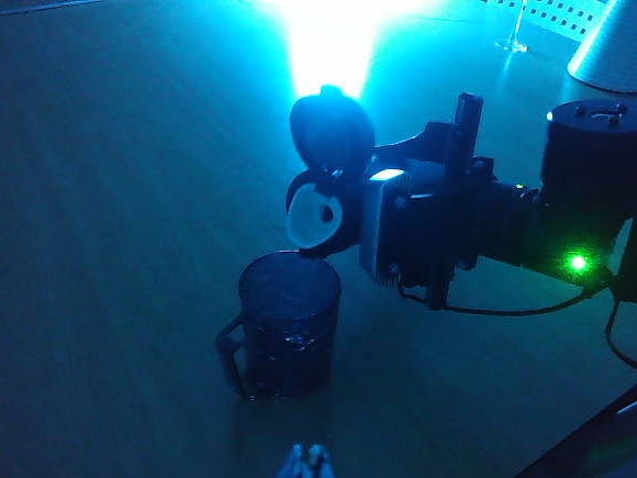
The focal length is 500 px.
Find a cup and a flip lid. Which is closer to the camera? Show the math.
Cup: pixel (288, 335), depth ≈ 36.5 cm
Flip lid: pixel (332, 132), depth ≈ 32.2 cm
Compare the depths: 32.2 < 36.5
Answer: flip lid
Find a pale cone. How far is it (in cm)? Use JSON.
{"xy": [624, 44], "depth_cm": 97.6}
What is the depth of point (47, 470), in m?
0.36
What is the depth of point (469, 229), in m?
0.36
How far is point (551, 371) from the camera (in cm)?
46.3
